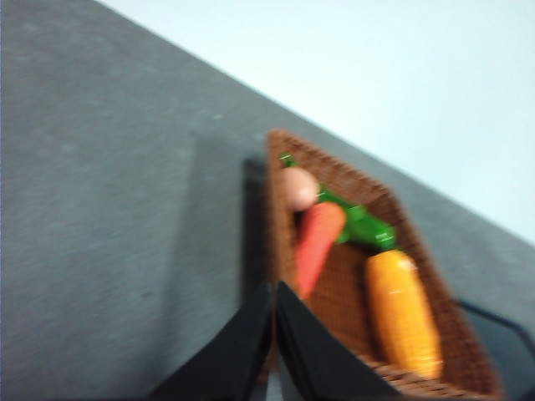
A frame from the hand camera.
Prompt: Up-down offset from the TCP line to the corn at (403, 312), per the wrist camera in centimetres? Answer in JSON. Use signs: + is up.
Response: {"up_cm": -12.6}

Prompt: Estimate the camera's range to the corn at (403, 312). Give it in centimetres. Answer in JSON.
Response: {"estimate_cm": 31.5}

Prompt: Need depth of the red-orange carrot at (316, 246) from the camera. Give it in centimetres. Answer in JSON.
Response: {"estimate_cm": 33.2}

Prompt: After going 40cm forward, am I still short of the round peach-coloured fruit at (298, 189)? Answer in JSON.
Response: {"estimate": false}

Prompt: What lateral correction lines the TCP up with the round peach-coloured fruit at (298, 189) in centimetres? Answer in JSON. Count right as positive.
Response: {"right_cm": 2.4}

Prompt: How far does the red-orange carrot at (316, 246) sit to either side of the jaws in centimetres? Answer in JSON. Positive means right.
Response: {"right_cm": 3.6}

